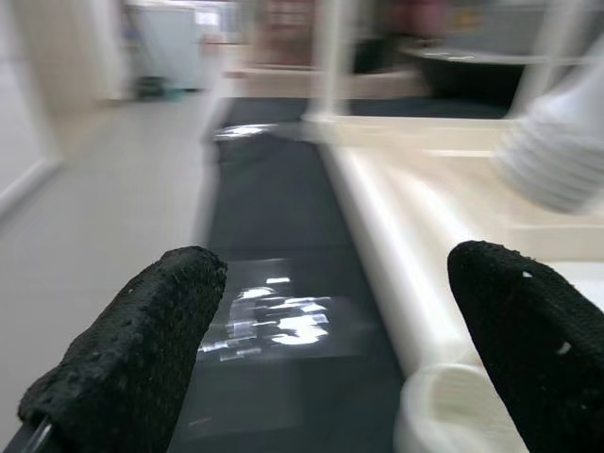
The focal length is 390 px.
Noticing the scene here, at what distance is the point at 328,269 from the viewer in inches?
13.35

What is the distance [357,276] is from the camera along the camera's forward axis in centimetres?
33.1

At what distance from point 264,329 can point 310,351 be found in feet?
0.12

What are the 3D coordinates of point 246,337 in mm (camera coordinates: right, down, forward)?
(-42, 79, 273)

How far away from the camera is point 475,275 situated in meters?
0.09

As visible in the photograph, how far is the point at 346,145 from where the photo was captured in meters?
0.55

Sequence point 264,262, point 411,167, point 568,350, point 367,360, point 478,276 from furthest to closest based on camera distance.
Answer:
1. point 411,167
2. point 264,262
3. point 367,360
4. point 478,276
5. point 568,350

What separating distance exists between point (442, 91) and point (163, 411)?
1.07 m

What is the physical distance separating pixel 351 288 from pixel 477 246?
0.757ft

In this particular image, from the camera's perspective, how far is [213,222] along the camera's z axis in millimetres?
412

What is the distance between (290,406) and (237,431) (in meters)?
0.03

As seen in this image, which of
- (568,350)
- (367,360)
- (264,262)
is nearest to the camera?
(568,350)

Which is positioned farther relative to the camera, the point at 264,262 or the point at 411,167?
the point at 411,167

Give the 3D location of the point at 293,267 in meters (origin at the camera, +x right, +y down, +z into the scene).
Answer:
(-0.010, 0.037, 0.341)

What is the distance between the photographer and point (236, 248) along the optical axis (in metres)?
0.37

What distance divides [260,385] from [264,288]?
91mm

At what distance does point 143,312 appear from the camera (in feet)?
0.21

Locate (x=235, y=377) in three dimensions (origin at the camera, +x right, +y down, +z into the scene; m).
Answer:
(-0.045, 0.098, 0.245)

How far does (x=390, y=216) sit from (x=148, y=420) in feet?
1.12

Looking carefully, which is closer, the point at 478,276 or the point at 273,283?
the point at 478,276

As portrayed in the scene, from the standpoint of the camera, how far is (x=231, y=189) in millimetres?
478

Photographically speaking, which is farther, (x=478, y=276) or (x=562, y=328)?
(x=478, y=276)

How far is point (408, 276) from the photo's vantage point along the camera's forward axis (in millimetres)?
304
